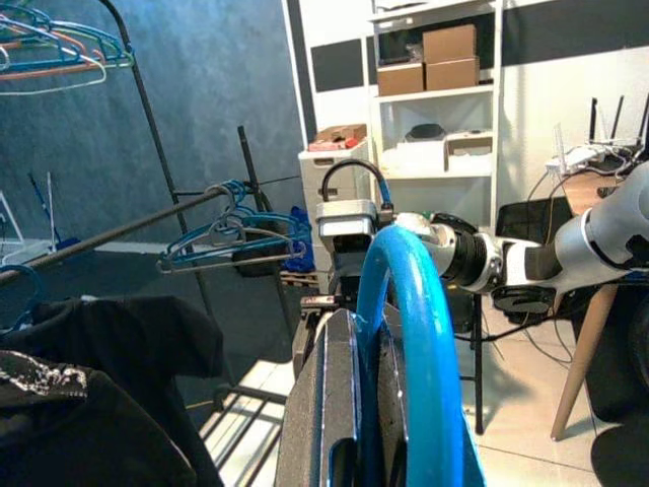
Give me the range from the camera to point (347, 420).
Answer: The camera sees point (347, 420) at a depth of 0.068m.
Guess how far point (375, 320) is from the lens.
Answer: Seen from the camera, point (375, 320) lies at a depth of 0.089m.
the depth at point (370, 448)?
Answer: Point (370, 448) sits 0.069m from the camera.
